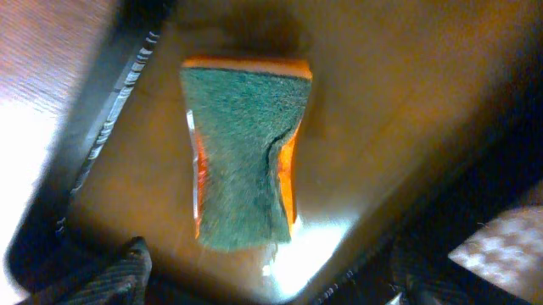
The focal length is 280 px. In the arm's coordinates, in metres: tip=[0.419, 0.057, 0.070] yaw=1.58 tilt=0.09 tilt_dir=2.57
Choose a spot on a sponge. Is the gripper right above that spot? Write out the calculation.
Sponge: pixel (246, 161)
Where the gripper would land: (266, 183)
Offset right in the picture: about -0.010 m
Offset up in the picture: about 0.012 m
Picture right, in the arm's axes = (cos(yaw), sin(yaw)) = (cos(1.58), sin(1.58)) = (-0.009, 1.000)
Picture up, in the arm's axes = (-sin(yaw), cos(yaw)) = (-1.000, -0.009)
Move = offset right * picture right + offset up * picture up = -0.010 * (-0.009, 1.000) + 0.012 * (-1.000, -0.009) = (-0.012, -0.010) m
New position = tip + move = (0.419, 0.057) + (-0.012, -0.010) = (0.407, 0.047) m
Length of the move = sqrt((-0.012)^2 + (-0.010)^2) = 0.016 m
Lined up (within 0.02 m)? 0.016 < 0.02, so yes
